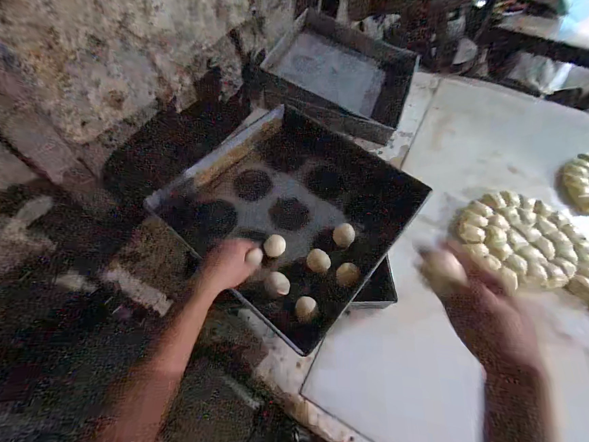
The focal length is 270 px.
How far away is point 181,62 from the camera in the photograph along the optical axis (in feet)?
3.019

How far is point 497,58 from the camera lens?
1.715 m

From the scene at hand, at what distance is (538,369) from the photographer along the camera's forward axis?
258 millimetres

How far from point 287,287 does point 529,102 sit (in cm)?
121.9

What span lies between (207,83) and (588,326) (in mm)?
1287

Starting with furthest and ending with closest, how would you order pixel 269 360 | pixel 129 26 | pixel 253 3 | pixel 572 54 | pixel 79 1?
pixel 572 54 → pixel 253 3 → pixel 129 26 → pixel 79 1 → pixel 269 360

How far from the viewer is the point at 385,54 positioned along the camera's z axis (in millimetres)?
936

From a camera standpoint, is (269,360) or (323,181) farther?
(323,181)

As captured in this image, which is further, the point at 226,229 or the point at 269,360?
the point at 226,229

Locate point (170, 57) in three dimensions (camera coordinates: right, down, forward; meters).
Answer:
(-0.411, -0.539, 0.880)

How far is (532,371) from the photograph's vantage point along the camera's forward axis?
0.853 feet

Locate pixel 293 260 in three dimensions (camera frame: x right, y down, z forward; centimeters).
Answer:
(-0.4, 7.7, 52.3)

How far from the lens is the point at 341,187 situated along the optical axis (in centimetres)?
59.6

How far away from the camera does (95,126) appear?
0.774m

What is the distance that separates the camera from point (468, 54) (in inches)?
43.15

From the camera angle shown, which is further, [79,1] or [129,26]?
[129,26]

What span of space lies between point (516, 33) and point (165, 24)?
1923 millimetres

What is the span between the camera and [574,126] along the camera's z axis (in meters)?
1.004

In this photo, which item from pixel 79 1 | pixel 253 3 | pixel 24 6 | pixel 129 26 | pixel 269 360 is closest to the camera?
pixel 269 360

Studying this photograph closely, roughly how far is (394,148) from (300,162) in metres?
0.328

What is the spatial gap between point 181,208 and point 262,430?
16.00 inches

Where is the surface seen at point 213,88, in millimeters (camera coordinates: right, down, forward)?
(-326, -526, 1064)

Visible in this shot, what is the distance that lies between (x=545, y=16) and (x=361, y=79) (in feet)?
4.789
